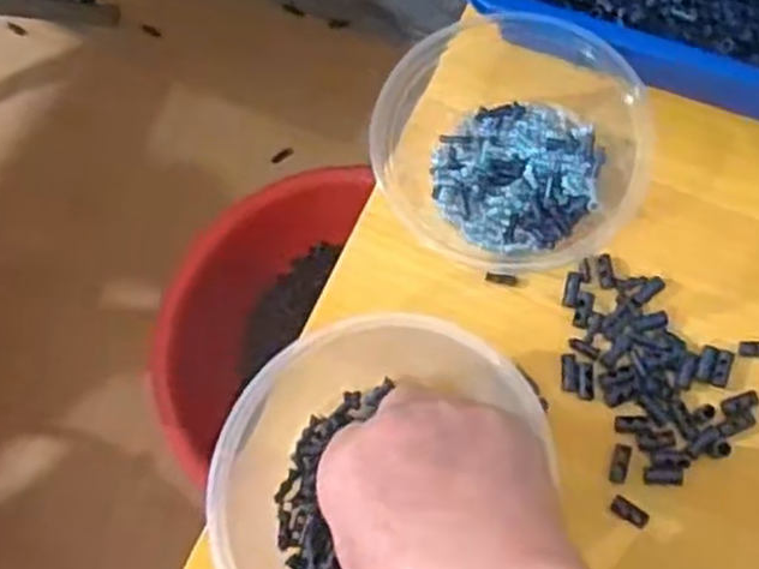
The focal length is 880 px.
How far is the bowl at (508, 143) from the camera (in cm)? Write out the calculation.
Edges: (367, 143), (652, 143)
Real span ≈ 14.7 cm
Apparent span = 652 - 367 = 285 px
Depth = focal length · real span / apparent span = 880 · 14.7 / 285 = 45.4 cm
